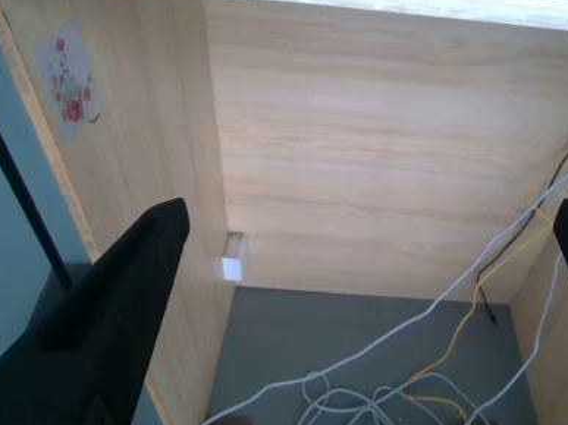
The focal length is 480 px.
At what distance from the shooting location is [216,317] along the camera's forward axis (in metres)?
1.087

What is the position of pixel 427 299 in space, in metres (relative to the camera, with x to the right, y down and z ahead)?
(0.388, 0.238, 1.249)

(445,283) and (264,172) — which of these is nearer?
(264,172)

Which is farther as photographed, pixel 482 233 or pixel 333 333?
pixel 333 333

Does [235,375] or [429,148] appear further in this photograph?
[235,375]

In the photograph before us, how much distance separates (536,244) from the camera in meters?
1.065

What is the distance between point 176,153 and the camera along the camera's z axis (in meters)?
0.733

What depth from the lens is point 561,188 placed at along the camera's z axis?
955 millimetres

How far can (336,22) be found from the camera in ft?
2.607

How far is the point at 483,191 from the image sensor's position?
3.265ft

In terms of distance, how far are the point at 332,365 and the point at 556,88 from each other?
0.766 metres

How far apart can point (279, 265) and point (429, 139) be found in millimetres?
508

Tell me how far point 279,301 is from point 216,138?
0.484m

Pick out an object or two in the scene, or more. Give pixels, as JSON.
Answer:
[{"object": "cables", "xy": [383, 399]}]

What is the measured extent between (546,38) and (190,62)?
1.920ft

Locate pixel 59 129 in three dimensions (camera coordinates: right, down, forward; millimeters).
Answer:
(-182, -67, 418)

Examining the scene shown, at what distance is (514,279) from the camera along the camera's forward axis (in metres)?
1.156

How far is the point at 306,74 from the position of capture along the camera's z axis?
2.828 ft
